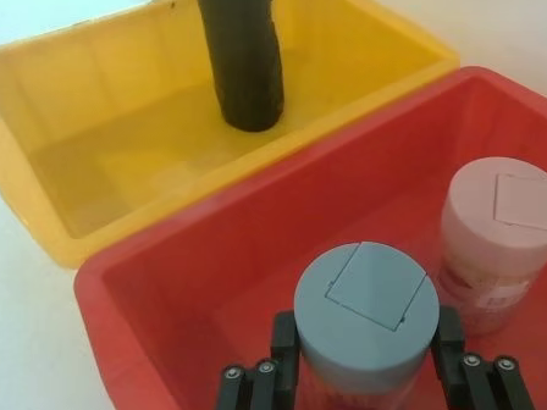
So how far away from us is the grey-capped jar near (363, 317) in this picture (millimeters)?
147 mm.
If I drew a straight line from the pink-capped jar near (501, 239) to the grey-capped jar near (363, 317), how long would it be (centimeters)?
5.6 cm.
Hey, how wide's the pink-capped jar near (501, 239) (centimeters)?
4.3 cm.
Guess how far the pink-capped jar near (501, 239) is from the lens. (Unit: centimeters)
16.5 cm.
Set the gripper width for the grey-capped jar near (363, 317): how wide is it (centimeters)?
4.4 cm.
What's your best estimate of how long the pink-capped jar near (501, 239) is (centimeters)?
6.2 cm.
